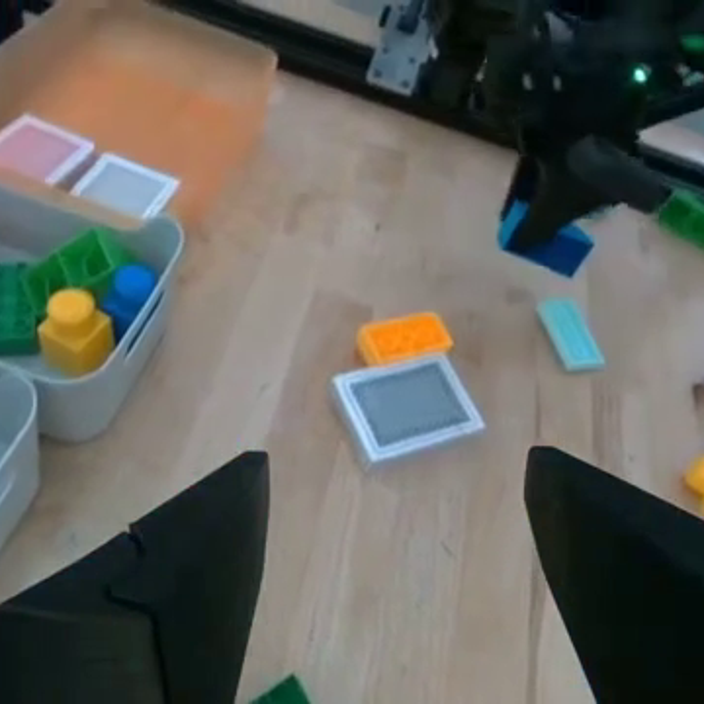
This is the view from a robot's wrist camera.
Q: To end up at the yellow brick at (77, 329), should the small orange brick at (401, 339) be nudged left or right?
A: left
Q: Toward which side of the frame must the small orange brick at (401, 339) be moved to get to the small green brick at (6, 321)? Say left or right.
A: left
